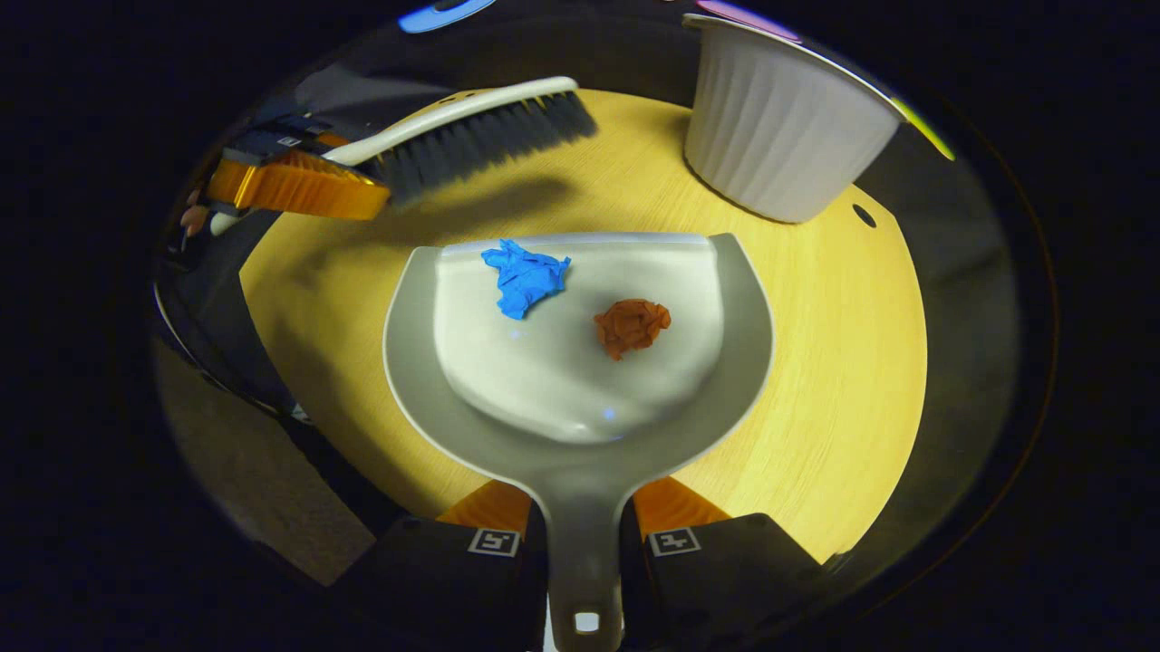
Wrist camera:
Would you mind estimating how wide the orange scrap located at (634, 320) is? 4.4cm
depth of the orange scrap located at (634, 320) 16.3cm
